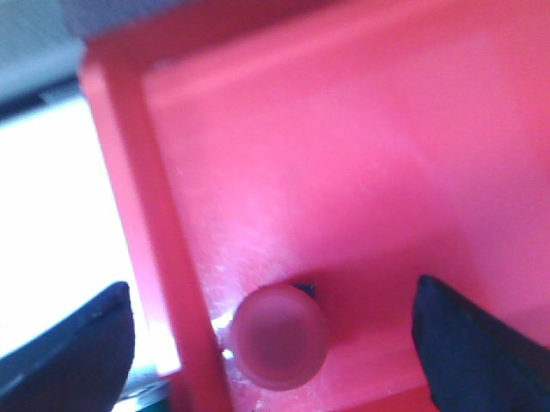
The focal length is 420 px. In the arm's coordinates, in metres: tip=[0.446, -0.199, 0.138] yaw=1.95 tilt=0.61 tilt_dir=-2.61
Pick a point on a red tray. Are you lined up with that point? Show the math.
Red tray: pixel (350, 148)
Spot straight below the gripper: (295, 309)
Offset right in the picture ≈ 0.028 m
Offset up in the picture ≈ 0.088 m
Picture right, in the arm's axes = (cos(yaw), sin(yaw)) = (cos(1.95), sin(1.95)) = (-0.370, 0.929)
Picture up, in the arm's axes = (-sin(yaw), cos(yaw)) = (-0.929, -0.370)
Move = offset right × picture right + offset up × picture up = 0.028 × (-0.370, 0.929) + 0.088 × (-0.929, -0.370) = (-0.092, -0.007) m
Goal = tip + move = (0.446, -0.199) + (-0.092, -0.007) = (0.354, -0.206) m
Length of the move = √((-0.092)² + (-0.007)²) = 0.092 m
Lined up (within 0.02 m)? 0.092 ≥ 0.02, so no
